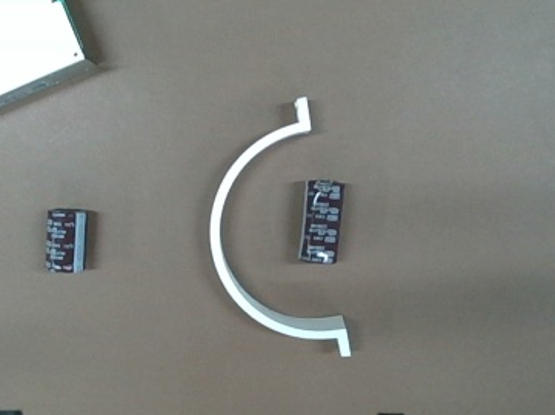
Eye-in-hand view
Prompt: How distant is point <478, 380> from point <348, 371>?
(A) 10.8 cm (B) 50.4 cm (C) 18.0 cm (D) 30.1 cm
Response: A

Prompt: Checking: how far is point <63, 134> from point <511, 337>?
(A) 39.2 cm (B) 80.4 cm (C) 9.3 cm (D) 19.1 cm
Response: A

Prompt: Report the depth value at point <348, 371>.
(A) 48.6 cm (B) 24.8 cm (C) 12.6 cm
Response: A

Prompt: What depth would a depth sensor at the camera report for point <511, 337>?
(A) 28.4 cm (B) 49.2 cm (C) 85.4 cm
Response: B

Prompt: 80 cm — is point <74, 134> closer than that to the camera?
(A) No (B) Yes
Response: B

